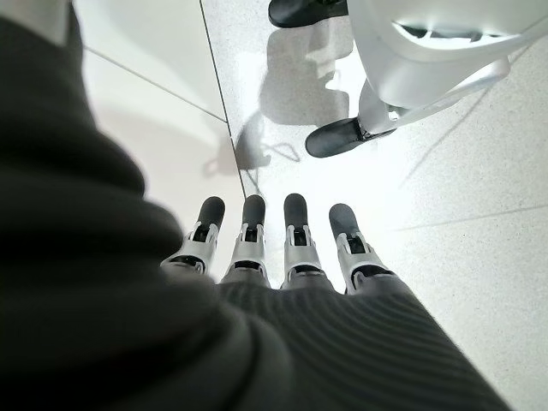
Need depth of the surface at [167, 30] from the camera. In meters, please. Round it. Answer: 0.31 m
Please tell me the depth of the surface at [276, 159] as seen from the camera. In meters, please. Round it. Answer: 0.53 m
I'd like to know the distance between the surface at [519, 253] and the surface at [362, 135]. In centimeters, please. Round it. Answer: 37 cm
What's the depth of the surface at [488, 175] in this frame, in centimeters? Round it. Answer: 45 cm
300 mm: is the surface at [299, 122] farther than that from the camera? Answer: yes
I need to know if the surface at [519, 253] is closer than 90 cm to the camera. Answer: yes
